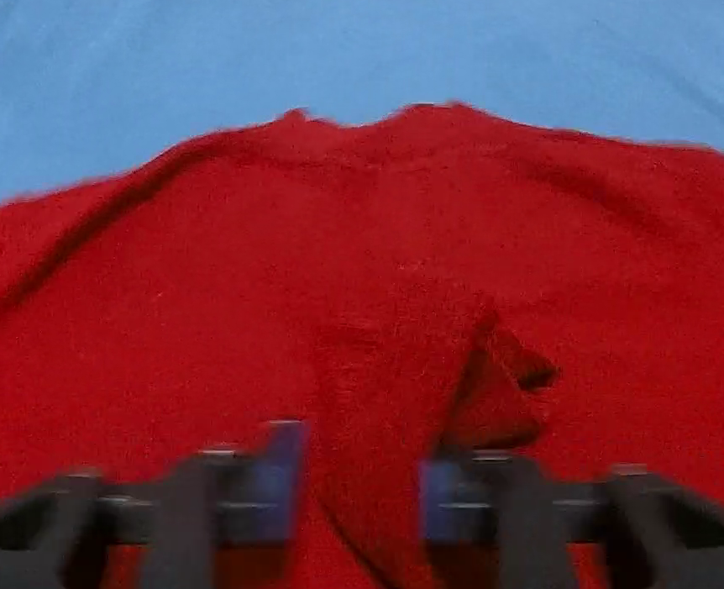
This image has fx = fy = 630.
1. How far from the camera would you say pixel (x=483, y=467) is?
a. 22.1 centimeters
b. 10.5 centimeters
b
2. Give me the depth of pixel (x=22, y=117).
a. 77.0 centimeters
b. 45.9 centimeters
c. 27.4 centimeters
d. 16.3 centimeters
c
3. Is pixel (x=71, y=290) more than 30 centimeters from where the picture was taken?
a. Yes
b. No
b
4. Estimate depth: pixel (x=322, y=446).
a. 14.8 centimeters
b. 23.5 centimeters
a
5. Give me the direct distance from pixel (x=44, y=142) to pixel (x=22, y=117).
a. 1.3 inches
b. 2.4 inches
a
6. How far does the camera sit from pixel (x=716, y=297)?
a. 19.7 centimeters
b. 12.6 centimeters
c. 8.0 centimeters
a
